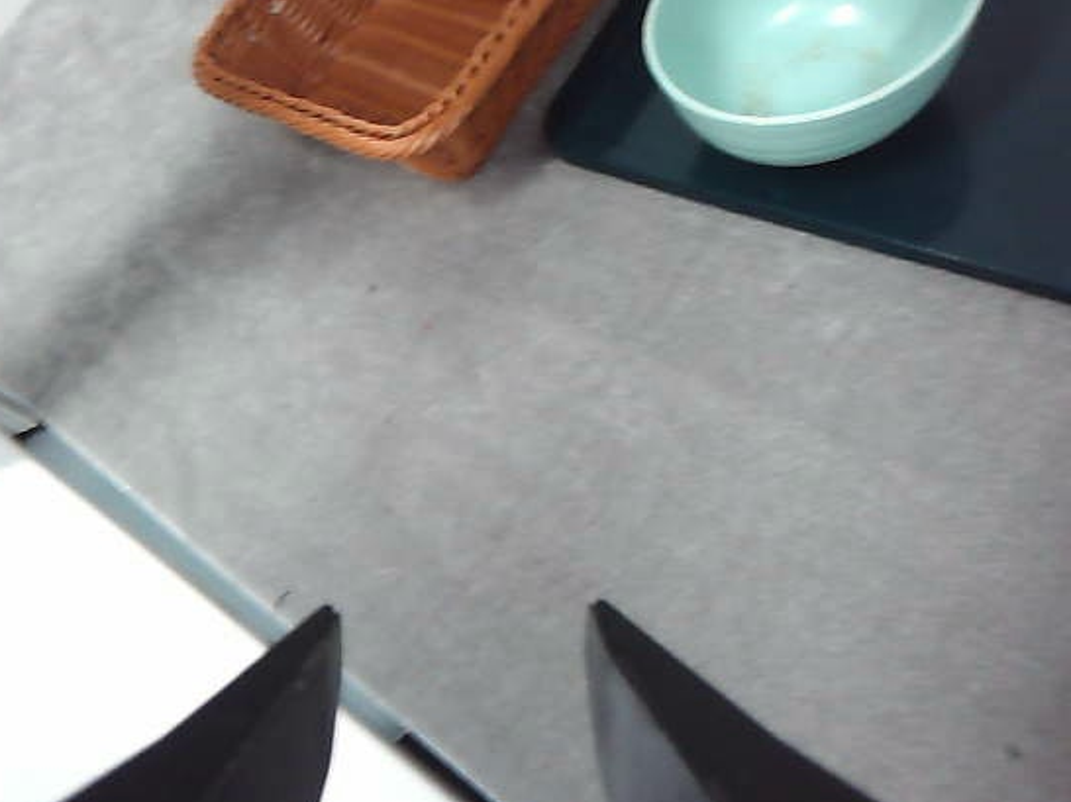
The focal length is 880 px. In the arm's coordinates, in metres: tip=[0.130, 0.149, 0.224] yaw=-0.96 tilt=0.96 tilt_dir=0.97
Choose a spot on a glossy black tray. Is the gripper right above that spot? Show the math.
Glossy black tray: at (964, 193)
Spot straight below the gripper: (736, 797)
Offset right in the picture: about 0.113 m
Offset up in the picture: about 0.207 m
Picture right, in the arm's axes = (cos(yaw), sin(yaw)) = (cos(-0.96), sin(-0.96)) = (0.574, -0.819)
Picture up, in the arm's axes = (-sin(yaw), cos(yaw)) = (0.819, 0.574)
Move = offset right * picture right + offset up * picture up = 0.113 * (0.574, -0.819) + 0.207 * (0.819, 0.574) = (0.234, 0.026) m
New position = tip + move = (0.130, 0.149) + (0.234, 0.026) = (0.364, 0.175) m
Length of the move = sqrt(0.234^2 + 0.026^2) = 0.235 m
Lined up (within 0.02 m)? 0.235 >= 0.02, so no
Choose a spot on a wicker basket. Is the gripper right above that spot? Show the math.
Wicker basket: at (407, 59)
Spot straight below the gripper: (736, 797)
Offset right in the picture: about -0.122 m
Offset up in the picture: about 0.381 m
Picture right, in the arm's axes = (cos(yaw), sin(yaw)) = (cos(-0.96), sin(-0.96)) = (0.574, -0.819)
Picture up, in the arm's axes = (-sin(yaw), cos(yaw)) = (0.819, 0.574)
Move = offset right * picture right + offset up * picture up = -0.122 * (0.574, -0.819) + 0.381 * (0.819, 0.574) = (0.242, 0.319) m
New position = tip + move = (0.130, 0.149) + (0.242, 0.319) = (0.372, 0.468) m
Length of the move = sqrt(0.242^2 + 0.319^2) = 0.400 m
Lined up (within 0.02 m)? 0.400 >= 0.02, so no
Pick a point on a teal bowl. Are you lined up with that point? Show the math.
Teal bowl: at (793, 59)
Spot straight below the gripper: (736, 797)
Offset right in the picture: about 0.068 m
Offset up in the picture: about 0.296 m
Picture right, in the arm's axes = (cos(yaw), sin(yaw)) = (cos(-0.96), sin(-0.96)) = (0.574, -0.819)
Picture up, in the arm's axes = (-sin(yaw), cos(yaw)) = (0.819, 0.574)
Move = offset right * picture right + offset up * picture up = 0.068 * (0.574, -0.819) + 0.296 * (0.819, 0.574) = (0.281, 0.114) m
New position = tip + move = (0.130, 0.149) + (0.281, 0.114) = (0.411, 0.263) m
Length of the move = sqrt(0.281^2 + 0.114^2) = 0.303 m
Lined up (within 0.02 m)? 0.303 >= 0.02, so no
